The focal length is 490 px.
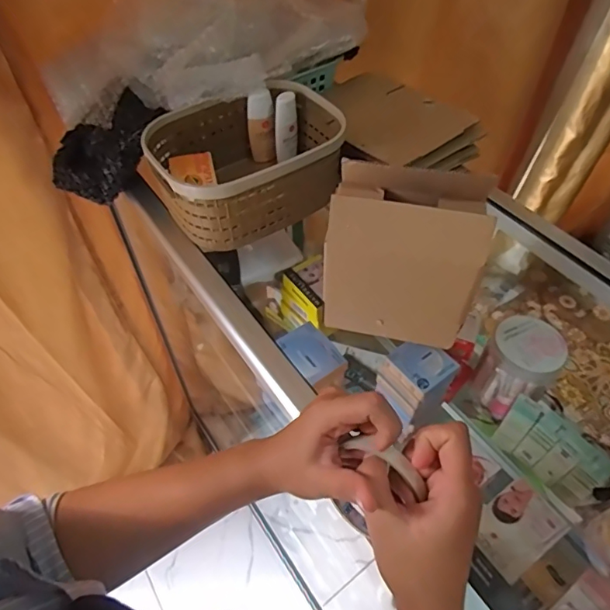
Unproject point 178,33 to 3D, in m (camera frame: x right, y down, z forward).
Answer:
(-0.162, -0.349, 0.624)

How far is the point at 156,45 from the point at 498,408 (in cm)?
65.8

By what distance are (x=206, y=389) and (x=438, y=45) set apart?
3.354 ft

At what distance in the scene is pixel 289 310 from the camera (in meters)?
0.760

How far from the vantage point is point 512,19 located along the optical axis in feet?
2.521

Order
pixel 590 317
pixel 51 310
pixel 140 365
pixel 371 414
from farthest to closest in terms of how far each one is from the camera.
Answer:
pixel 590 317 > pixel 140 365 > pixel 51 310 > pixel 371 414

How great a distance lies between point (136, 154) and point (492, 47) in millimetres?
606

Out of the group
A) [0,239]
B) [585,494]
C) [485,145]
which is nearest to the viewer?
[585,494]

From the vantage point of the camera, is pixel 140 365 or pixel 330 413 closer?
pixel 330 413

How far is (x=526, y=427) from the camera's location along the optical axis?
59.3 centimetres

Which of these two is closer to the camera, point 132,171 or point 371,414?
point 371,414

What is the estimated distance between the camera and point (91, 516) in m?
0.389

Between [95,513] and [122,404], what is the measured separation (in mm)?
828

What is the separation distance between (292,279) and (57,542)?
442 mm

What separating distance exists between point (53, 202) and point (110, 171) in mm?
167

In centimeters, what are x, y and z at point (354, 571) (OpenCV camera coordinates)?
(12.6, 68.2, 126.7)

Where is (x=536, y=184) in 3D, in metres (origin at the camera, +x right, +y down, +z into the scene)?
(0.646, -0.337, 1.362)

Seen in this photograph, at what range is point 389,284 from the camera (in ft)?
1.412

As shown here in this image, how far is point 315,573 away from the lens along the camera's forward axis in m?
1.282

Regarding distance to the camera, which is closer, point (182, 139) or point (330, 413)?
point (330, 413)

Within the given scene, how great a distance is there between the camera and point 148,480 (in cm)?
40.7

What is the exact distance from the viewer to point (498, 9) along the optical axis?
2.492 feet

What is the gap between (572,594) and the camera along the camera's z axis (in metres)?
0.513
